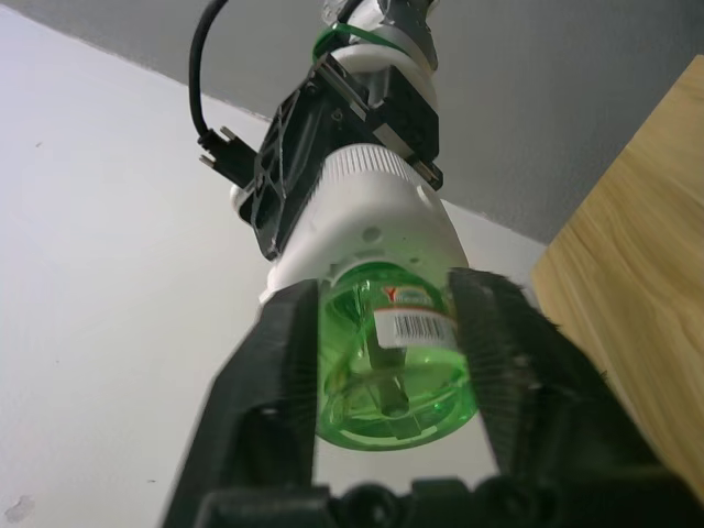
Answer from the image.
Camera distance of point (x=42, y=504)? (in m) No need to be exact. Return JSON. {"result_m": 0.30}
What depth does the camera see point (x=648, y=197) at? (in m) No need to be exact. Return JSON. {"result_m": 0.46}
What's the camera depth reading for point (x=639, y=253)? (in m) No need to be exact. Return JSON. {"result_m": 0.44}
